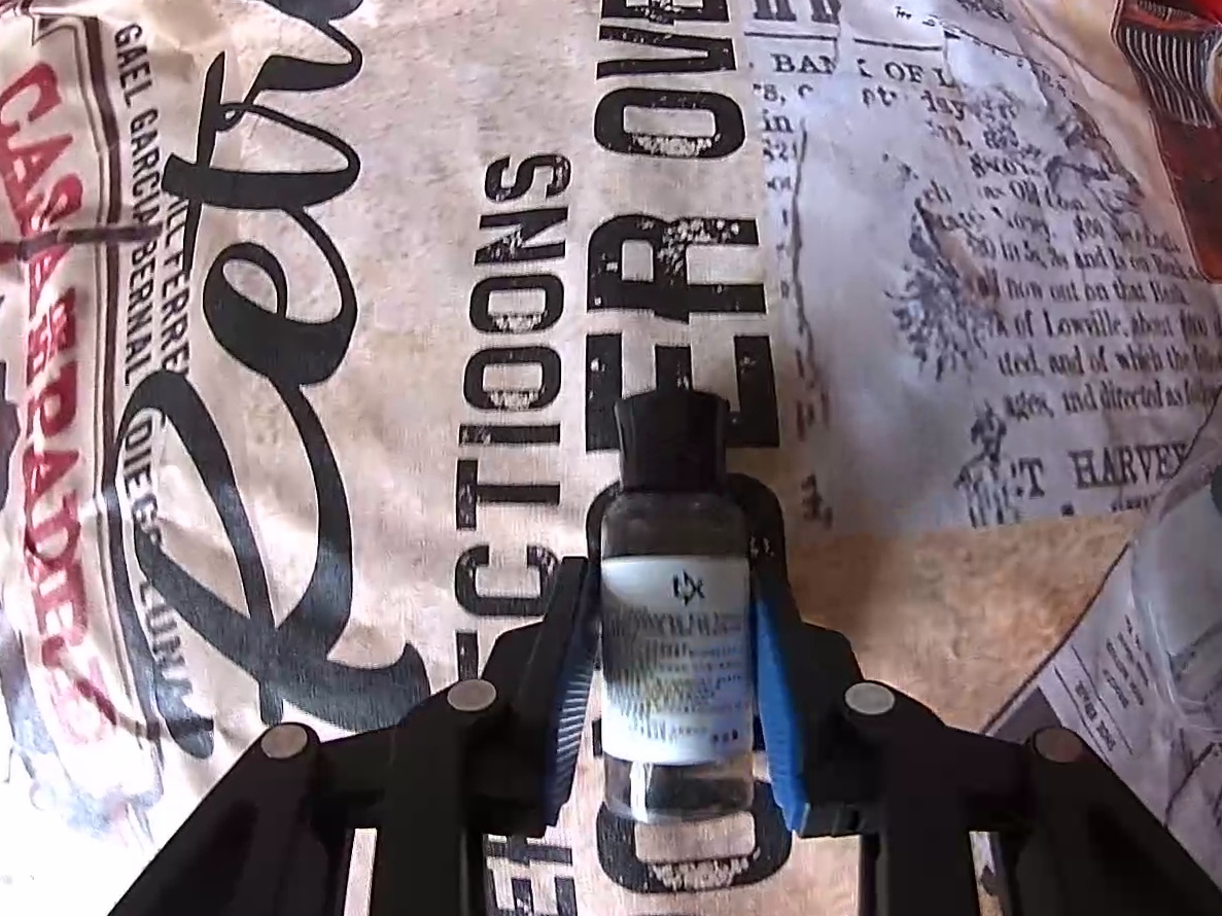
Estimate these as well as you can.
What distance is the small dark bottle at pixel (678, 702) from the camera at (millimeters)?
101 millimeters
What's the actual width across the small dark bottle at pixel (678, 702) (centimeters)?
2.6 centimeters
